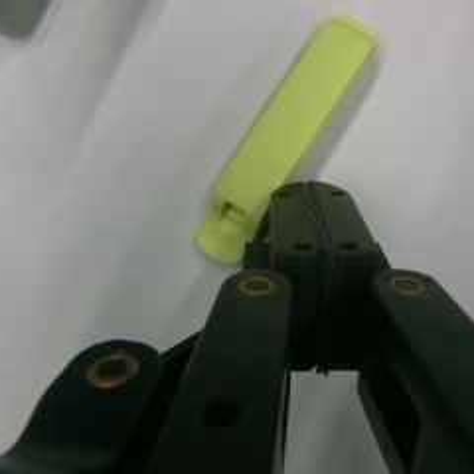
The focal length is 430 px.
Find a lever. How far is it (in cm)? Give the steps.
Location: (289, 137)
Edges: (257, 121), (307, 154)
Size in pixels = sqrt((307 - 257)**2 + (154 - 121)**2) = 60 px
True size ~ 1.5 cm
Distance = focal length * true size / size in pixels = 430 * 1.5 / 60 = 10.8 cm
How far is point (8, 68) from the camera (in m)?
0.107
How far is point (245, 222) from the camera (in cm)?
10.0
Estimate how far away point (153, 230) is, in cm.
10.8
